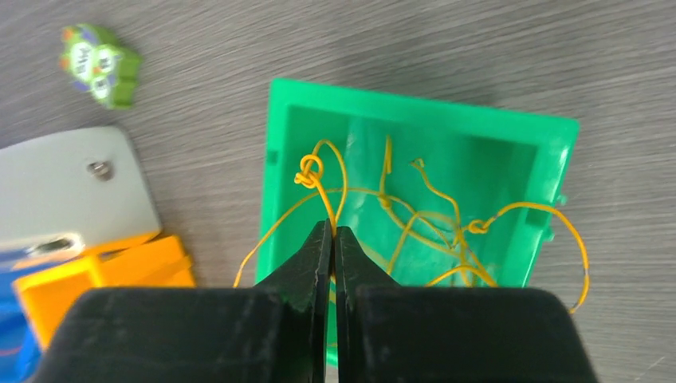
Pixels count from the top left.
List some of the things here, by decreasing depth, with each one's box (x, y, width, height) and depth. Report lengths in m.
1. orange plastic block: [14, 236, 181, 113], 0.293 m
2. green owl toy: [61, 24, 81, 85], 0.277 m
3. silver metal plate: [0, 127, 161, 124], 0.273 m
4. green plastic box: [257, 79, 322, 207], 0.195 m

